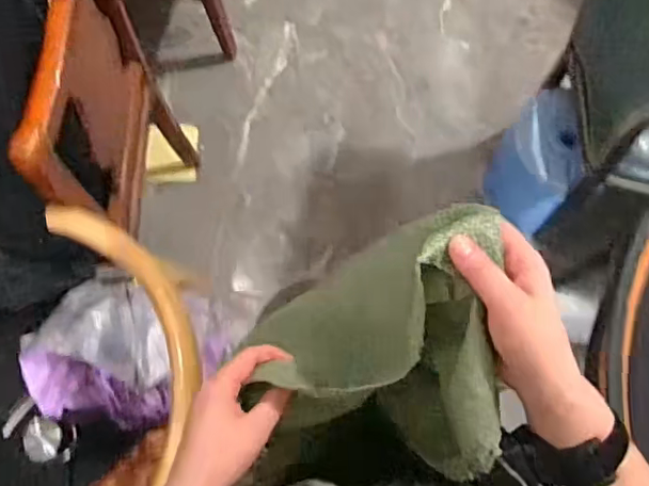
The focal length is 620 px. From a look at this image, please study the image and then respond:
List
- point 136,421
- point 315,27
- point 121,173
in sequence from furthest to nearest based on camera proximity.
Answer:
1. point 315,27
2. point 121,173
3. point 136,421

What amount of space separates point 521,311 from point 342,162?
1.390 m

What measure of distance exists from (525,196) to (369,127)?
52.5cm

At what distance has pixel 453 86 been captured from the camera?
1946mm

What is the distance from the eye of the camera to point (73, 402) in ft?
3.616

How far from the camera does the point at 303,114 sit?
5.945 feet

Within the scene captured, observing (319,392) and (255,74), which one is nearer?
(319,392)

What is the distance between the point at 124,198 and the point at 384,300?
2.742 feet

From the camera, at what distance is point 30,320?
3.776ft

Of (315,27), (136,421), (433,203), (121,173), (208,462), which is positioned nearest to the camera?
(208,462)

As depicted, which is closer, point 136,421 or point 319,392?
point 319,392

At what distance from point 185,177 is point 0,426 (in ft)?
2.562

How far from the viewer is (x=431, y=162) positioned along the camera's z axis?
1.733 metres

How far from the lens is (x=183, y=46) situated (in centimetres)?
182.6

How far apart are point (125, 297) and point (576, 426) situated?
878 millimetres

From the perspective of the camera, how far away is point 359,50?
73.69 inches

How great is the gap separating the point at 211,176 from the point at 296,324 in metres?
1.168

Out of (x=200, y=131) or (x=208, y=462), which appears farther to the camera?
(x=200, y=131)

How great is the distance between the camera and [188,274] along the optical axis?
1674mm

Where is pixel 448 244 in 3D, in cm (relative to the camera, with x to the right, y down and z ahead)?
(8.5, 0.1, 42.1)

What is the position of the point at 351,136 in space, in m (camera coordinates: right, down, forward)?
(0.079, -0.306, 1.794)

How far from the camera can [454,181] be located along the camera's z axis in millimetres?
1737

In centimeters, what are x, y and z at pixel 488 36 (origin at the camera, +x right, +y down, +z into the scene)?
(51.4, -64.7, 192.5)
